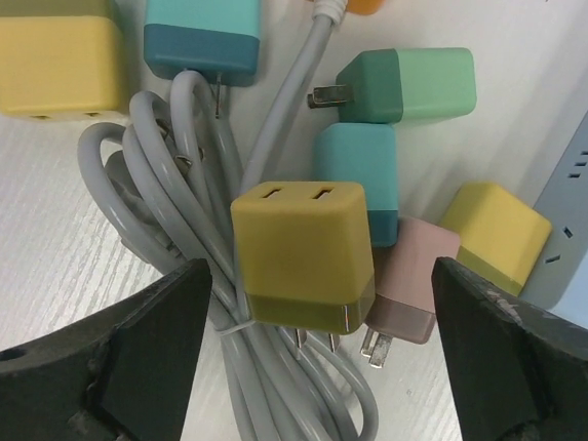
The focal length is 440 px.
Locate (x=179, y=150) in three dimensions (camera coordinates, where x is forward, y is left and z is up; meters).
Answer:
(0.155, 0.039, 0.024)

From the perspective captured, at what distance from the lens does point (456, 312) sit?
120mm

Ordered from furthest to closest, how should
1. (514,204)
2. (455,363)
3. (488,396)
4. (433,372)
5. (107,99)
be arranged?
(433,372)
(514,204)
(107,99)
(455,363)
(488,396)

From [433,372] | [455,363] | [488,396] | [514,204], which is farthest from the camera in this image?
[433,372]

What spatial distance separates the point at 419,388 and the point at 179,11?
0.191m

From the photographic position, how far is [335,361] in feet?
0.646

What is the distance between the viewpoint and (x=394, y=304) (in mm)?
163

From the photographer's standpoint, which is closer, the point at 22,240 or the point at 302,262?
the point at 302,262

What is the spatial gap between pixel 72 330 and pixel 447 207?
0.165 meters

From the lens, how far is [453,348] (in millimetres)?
123

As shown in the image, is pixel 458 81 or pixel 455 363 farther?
pixel 458 81

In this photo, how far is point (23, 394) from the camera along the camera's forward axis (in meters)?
0.060

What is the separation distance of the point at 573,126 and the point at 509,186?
1.82 inches

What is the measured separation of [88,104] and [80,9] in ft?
0.104

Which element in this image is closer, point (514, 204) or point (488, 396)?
point (488, 396)

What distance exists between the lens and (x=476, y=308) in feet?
0.339

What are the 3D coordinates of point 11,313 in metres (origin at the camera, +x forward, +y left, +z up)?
(0.185, 0.112, -0.037)

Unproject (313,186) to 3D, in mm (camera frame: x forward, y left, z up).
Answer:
(144, -7, 11)

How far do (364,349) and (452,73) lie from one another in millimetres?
117

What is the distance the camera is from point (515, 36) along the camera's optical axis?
0.203 meters

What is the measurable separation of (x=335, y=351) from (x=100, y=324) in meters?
0.122

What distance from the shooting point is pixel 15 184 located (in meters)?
0.181

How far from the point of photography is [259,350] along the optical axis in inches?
6.39
